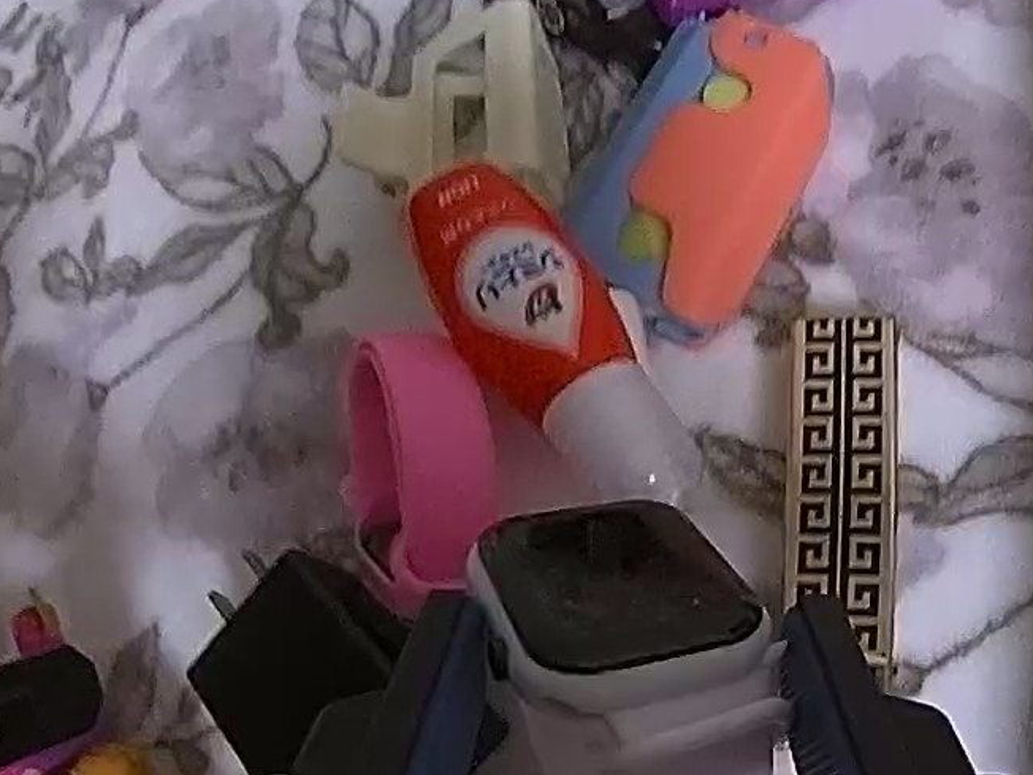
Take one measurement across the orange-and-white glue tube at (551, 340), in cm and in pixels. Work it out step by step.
True span ≈ 2.6 cm
Edges: (489, 388), (609, 297)
Apparent span = √((609 − 489)² + (388 − 297)²) = 151 px
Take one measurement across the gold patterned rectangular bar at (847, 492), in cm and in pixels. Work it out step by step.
True span ≈ 2.0 cm
Edges: (788, 491), (896, 493)
Apparent span = √((896 − 788)² + (493 − 491)²) = 108 px
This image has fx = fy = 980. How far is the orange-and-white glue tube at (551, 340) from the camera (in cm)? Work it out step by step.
Distance = focal length × true span / apparent span = 980 × 2.6 / 151 = 16.9 cm
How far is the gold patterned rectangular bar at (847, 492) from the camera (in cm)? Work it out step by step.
Distance = focal length × true span / apparent span = 980 × 2.0 / 108 = 18.1 cm
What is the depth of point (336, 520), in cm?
21.1
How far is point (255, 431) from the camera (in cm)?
22.5
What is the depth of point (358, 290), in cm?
23.3
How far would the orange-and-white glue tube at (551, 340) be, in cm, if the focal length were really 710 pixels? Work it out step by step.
Distance = focal length × true span / apparent span = 710 × 2.6 / 151 = 12.2 cm
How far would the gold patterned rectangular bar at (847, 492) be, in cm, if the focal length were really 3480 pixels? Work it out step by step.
Distance = focal length × true span / apparent span = 3480 × 2.0 / 108 = 64.4 cm
